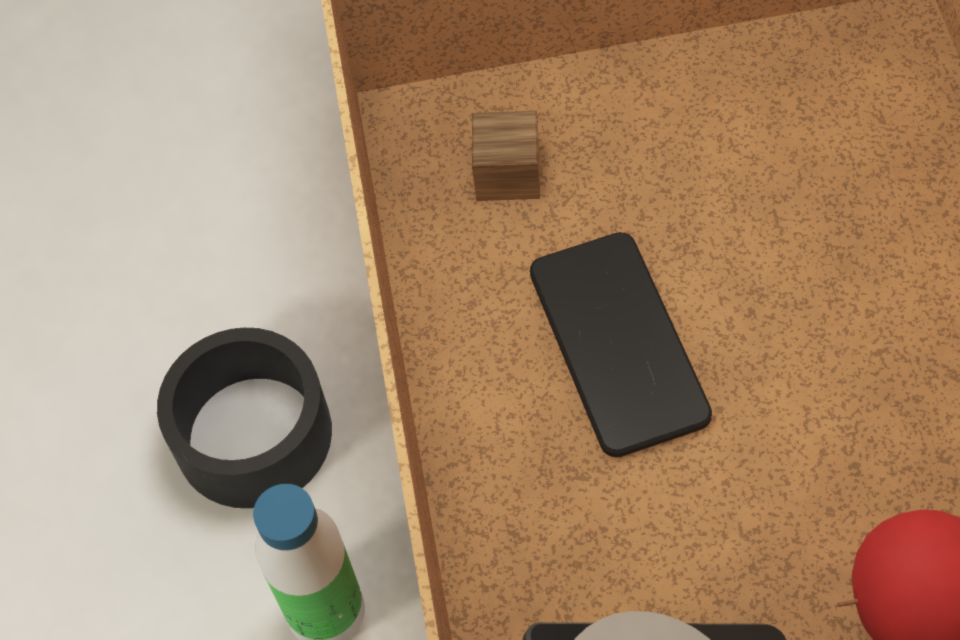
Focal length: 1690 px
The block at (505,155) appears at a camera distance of 1040 mm.
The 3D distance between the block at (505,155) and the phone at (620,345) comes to 139 mm.
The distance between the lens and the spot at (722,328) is 1016 mm.
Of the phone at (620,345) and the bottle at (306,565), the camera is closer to the bottle.
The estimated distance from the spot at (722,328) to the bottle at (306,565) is 313 mm.
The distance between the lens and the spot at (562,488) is 972 mm.
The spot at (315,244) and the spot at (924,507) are 404 mm apart.
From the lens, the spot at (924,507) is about 951 mm away.
